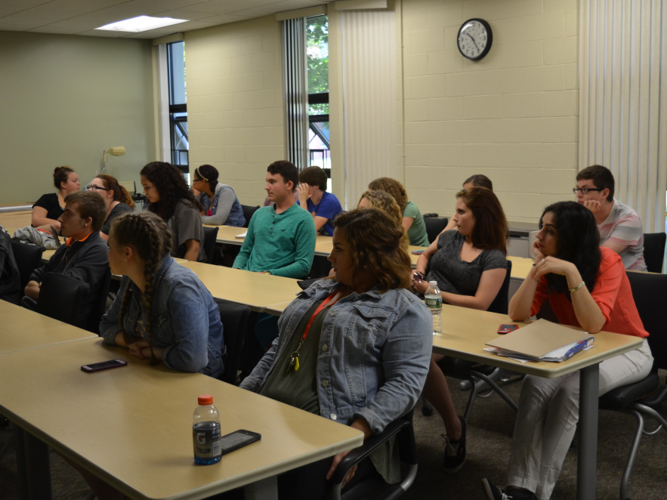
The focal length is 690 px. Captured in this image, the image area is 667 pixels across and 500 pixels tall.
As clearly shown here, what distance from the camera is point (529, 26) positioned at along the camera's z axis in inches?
227

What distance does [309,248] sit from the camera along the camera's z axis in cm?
419

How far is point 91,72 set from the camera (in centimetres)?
921

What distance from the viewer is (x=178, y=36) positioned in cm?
913

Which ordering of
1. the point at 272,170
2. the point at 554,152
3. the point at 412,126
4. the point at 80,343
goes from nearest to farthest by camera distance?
the point at 80,343
the point at 272,170
the point at 554,152
the point at 412,126

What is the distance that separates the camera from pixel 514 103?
594cm

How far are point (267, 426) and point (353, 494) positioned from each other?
1.17ft

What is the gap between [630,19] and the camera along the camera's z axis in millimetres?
5179

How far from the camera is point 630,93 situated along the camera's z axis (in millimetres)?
5249

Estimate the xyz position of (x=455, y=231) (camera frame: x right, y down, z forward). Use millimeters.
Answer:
(606, -92, 3393)

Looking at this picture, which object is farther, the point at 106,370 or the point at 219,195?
the point at 219,195

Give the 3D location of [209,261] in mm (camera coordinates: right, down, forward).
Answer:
(-871, 82, 4854)

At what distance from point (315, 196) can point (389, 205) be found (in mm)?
1984

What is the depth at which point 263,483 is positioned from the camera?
1.56 metres

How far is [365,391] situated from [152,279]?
33.3 inches

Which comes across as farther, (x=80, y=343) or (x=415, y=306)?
(x=80, y=343)

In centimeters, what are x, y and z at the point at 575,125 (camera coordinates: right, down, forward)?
(198, -102, 559)

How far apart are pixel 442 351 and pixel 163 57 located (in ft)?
27.5

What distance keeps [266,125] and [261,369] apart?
6.36m

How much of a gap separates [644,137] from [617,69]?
0.59m

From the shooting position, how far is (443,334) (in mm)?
2576

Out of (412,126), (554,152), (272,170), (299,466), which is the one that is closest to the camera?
(299,466)
